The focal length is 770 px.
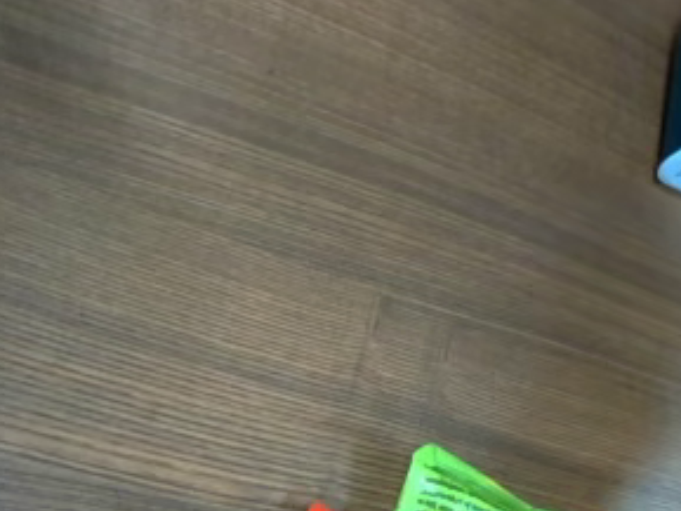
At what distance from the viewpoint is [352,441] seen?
31.0cm

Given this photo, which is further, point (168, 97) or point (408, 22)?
point (408, 22)

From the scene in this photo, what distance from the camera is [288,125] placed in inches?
12.88

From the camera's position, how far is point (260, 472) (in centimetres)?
29.3

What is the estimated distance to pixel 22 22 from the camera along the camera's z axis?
0.294 meters

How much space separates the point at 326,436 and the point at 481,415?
0.245 ft

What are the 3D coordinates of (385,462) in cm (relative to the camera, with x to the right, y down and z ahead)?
(1.9, 8.7, 31.4)

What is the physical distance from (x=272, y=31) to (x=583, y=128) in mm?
166

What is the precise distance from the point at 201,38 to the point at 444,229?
131 millimetres

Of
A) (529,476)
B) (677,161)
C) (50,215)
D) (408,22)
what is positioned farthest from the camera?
(677,161)

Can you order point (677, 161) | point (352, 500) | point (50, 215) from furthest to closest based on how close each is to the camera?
point (677, 161)
point (352, 500)
point (50, 215)

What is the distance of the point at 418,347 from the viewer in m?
0.330

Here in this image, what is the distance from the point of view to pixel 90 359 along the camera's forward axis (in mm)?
279

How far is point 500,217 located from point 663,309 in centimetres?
10.7

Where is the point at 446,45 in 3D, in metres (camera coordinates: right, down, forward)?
(0.051, -0.098, 0.366)

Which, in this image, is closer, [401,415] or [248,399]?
[248,399]

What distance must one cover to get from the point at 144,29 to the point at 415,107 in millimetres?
121

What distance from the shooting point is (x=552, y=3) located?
1.304 ft

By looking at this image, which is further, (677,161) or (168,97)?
(677,161)

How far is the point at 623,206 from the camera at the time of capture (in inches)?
15.37

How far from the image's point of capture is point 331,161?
331 millimetres

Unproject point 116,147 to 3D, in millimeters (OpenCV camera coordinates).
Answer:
(-84, -41, 298)

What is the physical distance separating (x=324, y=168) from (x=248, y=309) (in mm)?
70
